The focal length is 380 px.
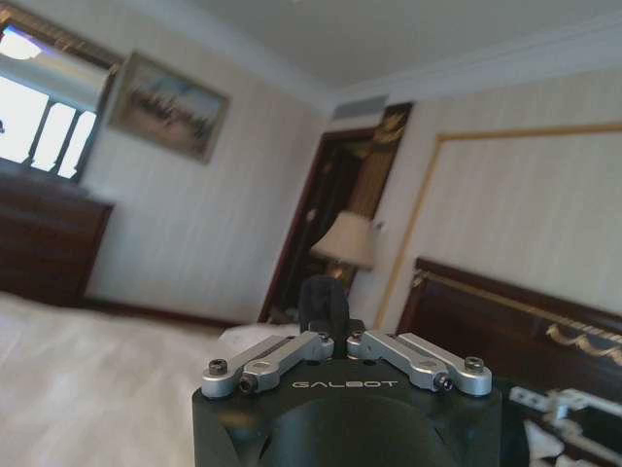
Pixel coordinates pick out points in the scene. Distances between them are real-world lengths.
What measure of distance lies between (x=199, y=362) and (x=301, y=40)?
2603 mm

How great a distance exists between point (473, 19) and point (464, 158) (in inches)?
29.46

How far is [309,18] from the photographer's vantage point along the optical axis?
2.606 m

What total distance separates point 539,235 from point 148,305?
2.916 m

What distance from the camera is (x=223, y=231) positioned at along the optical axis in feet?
11.351

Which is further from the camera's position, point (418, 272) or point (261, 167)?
point (261, 167)

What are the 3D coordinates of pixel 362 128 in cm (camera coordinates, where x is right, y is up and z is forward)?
(42.2, 92.7, 321.6)

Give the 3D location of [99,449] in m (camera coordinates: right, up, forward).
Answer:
(-0.376, -0.372, 0.670)

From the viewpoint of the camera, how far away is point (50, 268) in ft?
7.917

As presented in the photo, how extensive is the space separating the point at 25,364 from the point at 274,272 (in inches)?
114.86

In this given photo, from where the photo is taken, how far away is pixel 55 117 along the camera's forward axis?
8.733 feet

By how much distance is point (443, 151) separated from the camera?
7.939 feet

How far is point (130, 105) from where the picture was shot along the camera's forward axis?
2.903m

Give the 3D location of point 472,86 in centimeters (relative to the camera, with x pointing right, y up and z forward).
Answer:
(99.9, 95.6, 237.5)

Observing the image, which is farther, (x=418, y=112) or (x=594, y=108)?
(x=418, y=112)

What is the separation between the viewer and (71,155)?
274.7 centimetres

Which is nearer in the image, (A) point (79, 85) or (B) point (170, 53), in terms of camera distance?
(A) point (79, 85)

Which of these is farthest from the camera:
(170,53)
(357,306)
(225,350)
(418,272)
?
(170,53)

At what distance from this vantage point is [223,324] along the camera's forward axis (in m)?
3.593

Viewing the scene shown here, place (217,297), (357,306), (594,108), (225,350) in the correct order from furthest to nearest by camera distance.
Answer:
1. (217,297)
2. (357,306)
3. (594,108)
4. (225,350)

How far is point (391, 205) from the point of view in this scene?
2667 millimetres

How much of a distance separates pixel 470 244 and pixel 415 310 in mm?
480

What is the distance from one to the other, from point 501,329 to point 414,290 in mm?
539
